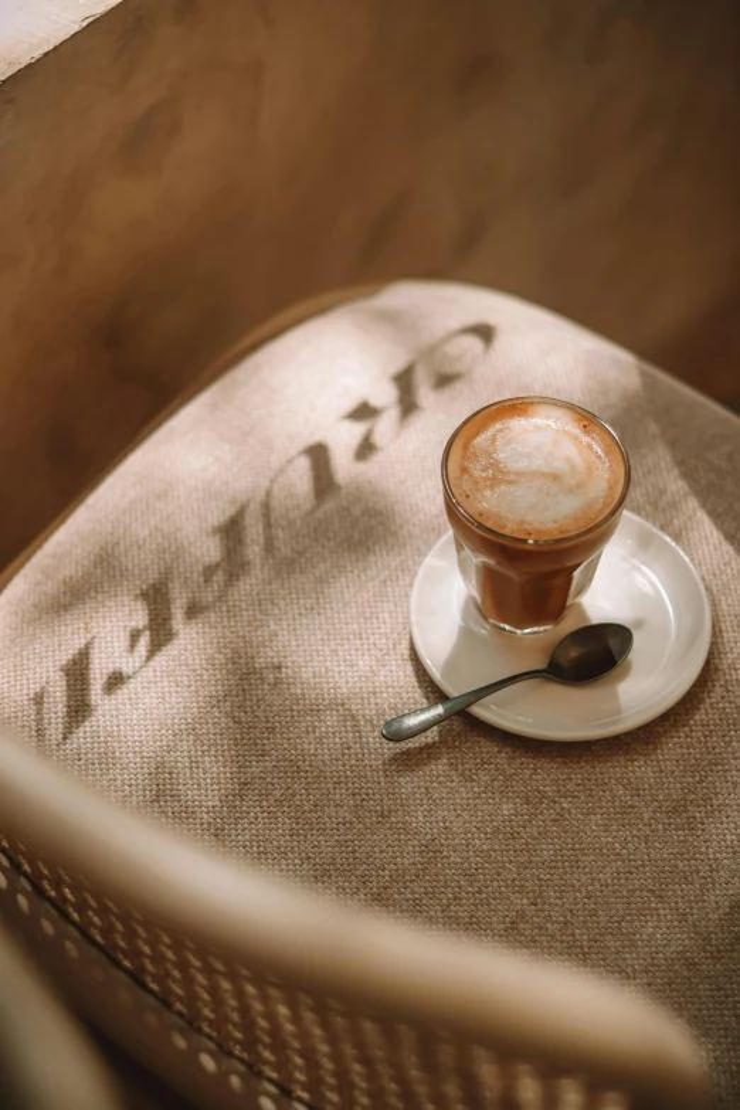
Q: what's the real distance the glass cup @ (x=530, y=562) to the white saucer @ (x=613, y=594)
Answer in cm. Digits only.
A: 7.6
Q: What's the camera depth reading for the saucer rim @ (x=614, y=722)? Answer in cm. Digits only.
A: 64.7
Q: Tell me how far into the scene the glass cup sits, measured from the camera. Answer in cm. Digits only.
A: 64.3
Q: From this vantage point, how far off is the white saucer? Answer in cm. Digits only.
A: 70.1
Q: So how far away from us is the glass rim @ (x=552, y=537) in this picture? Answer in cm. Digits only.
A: 64.4
